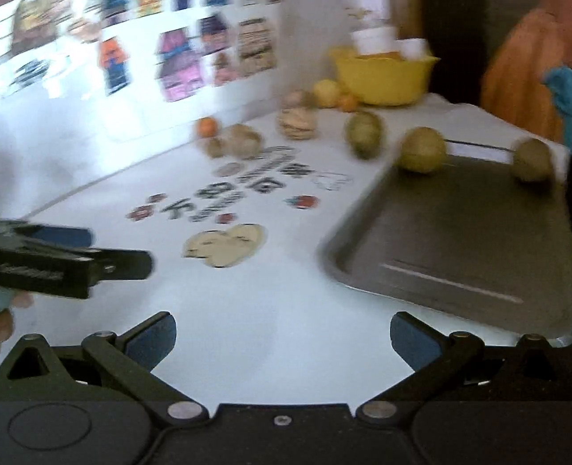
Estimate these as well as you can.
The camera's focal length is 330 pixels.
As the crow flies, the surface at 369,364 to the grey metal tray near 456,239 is 13.6 centimetres.
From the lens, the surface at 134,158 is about 44.8 centimetres away.
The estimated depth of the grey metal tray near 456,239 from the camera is 24.2 centimetres.
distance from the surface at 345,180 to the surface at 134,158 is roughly 31.1 centimetres
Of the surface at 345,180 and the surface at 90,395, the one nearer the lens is the surface at 90,395.
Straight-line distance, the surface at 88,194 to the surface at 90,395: 38.3 centimetres.
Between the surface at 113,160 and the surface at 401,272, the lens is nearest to the surface at 401,272.
